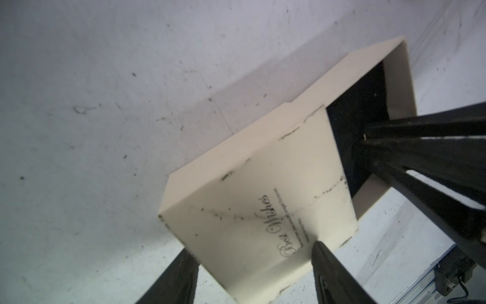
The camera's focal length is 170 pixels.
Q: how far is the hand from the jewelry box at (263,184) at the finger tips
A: My estimate: 1.8 in.
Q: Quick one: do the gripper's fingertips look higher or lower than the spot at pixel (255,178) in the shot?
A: In the shot, the gripper's fingertips appear lower than the spot at pixel (255,178).
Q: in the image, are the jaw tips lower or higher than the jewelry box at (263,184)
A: The jaw tips are lower in the image.
